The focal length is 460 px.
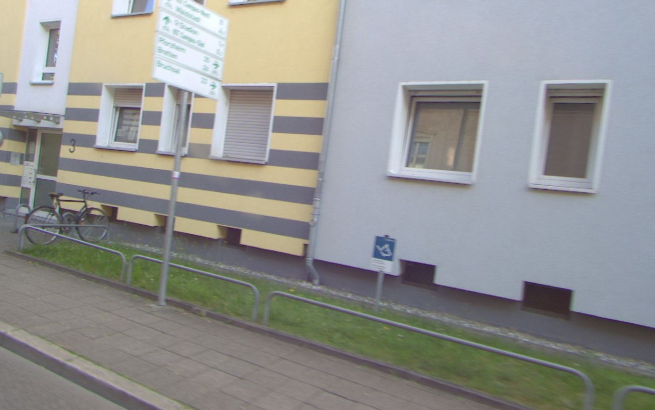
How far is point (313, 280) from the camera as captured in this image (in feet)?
25.2

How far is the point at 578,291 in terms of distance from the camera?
5.82 m

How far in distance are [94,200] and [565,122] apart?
8.98 m

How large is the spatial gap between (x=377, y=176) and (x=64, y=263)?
487cm

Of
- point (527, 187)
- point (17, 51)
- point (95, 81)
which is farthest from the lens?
point (17, 51)

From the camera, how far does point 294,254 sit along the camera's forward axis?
7.73 metres

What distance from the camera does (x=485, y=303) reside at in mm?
6423

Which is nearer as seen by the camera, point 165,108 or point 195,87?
point 195,87

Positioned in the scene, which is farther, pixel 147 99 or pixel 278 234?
pixel 147 99

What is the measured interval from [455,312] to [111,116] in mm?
8244

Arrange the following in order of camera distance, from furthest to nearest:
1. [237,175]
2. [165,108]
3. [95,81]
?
[95,81] > [165,108] > [237,175]

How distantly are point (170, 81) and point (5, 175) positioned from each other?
29.0 ft

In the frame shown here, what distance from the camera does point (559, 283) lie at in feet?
19.4

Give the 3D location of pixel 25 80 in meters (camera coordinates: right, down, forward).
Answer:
(-7.50, -2.97, 11.27)

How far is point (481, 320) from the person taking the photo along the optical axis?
643 cm

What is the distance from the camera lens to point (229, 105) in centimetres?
883

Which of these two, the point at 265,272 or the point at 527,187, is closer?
the point at 527,187

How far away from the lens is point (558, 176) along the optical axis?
6.31 meters

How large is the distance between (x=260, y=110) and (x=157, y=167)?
2.46 meters

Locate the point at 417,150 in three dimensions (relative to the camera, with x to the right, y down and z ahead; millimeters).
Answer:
(1439, -847, 7557)

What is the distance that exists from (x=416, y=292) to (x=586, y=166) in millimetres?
2761

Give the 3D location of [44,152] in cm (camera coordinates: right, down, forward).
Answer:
(-752, -133, 1207)

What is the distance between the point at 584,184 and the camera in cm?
615
